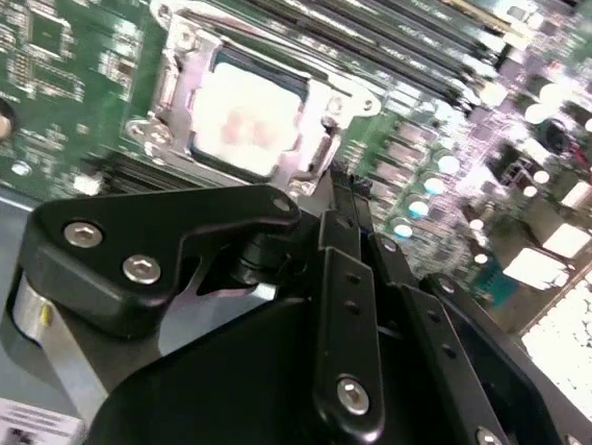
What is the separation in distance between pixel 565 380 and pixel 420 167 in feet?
0.36

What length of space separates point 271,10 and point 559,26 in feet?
0.38

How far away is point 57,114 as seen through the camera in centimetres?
19.8

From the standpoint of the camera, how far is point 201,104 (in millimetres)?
182

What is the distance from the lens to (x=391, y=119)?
185mm

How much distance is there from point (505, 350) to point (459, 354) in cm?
2.3

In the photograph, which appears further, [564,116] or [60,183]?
[60,183]

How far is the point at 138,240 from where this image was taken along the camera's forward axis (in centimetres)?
7.8

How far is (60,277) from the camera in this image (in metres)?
0.07

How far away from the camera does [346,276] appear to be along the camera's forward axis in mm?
91

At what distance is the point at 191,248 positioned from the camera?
0.09 m

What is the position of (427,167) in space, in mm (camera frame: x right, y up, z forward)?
(63, 26, 195)

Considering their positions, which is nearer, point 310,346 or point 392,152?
point 310,346

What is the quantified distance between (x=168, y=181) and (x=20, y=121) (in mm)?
75

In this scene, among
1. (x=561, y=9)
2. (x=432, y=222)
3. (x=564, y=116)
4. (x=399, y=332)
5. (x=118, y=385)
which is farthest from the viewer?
(x=432, y=222)

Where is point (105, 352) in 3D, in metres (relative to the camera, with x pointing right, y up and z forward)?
(-0.031, -0.021, 0.068)

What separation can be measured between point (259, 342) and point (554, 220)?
0.543 feet

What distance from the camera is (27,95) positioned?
0.638 feet

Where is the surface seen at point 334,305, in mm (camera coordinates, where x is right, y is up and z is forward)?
(7, -16, 79)

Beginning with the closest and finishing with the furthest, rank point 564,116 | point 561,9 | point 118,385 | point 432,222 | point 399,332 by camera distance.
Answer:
point 118,385
point 399,332
point 561,9
point 564,116
point 432,222

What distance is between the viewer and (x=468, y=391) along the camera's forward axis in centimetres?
7.3

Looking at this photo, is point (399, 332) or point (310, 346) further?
point (399, 332)

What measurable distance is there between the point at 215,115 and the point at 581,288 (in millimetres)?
180
